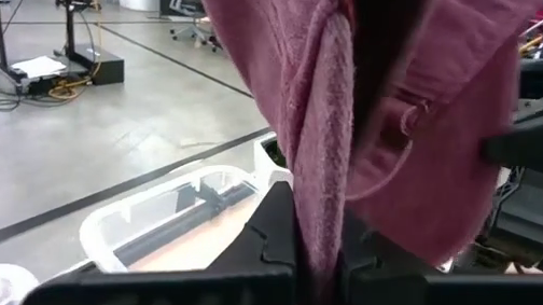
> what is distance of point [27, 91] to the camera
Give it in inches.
105.7 in
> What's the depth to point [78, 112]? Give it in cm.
264.5 cm
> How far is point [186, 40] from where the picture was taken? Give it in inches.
198.3 in
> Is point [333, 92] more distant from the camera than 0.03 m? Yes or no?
yes
